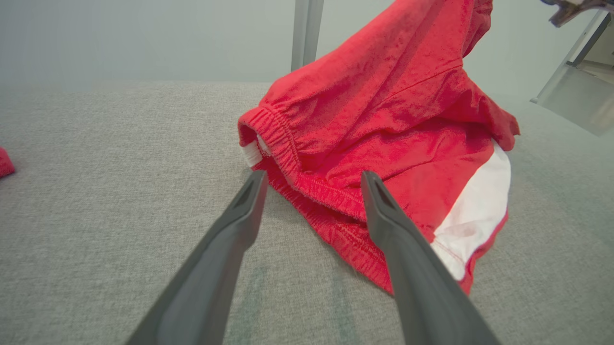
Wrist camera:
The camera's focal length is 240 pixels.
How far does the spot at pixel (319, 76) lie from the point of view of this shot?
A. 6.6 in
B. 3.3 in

A.

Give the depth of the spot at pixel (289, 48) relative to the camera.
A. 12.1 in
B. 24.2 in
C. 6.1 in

B.

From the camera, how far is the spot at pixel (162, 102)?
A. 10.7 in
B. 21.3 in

A.

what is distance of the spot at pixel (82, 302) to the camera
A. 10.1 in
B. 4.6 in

B.

